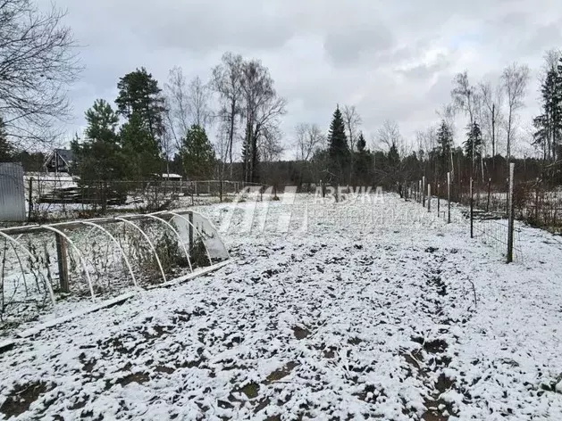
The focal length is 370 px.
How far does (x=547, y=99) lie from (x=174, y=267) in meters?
38.3

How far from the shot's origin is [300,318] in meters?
4.38

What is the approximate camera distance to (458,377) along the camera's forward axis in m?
2.79

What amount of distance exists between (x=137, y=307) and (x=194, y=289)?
0.88 m

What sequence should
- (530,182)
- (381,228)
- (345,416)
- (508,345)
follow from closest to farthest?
(345,416) → (508,345) → (381,228) → (530,182)

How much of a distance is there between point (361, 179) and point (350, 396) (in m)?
44.8

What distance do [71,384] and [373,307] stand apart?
10.2 ft

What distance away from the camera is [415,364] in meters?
3.12

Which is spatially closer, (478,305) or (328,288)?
(478,305)

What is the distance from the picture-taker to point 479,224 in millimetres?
11149

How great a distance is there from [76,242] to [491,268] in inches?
270

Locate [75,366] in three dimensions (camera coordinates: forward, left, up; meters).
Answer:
(3.56, 1.74, -1.36)

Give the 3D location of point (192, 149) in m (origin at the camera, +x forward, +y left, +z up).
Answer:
(36.53, 7.94, 5.76)

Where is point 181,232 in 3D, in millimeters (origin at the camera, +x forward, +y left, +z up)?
(7498, 1825, -421)

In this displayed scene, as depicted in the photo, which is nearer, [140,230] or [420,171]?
[140,230]

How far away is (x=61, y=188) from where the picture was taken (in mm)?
18922

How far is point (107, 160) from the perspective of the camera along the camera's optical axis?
82.5 ft

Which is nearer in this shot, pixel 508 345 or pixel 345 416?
pixel 345 416

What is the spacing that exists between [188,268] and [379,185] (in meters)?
36.4

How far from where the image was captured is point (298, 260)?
24.2 feet

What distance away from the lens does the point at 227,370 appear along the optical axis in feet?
10.8

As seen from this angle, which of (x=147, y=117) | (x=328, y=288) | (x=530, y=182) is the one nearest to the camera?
(x=328, y=288)

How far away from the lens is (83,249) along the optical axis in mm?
7744
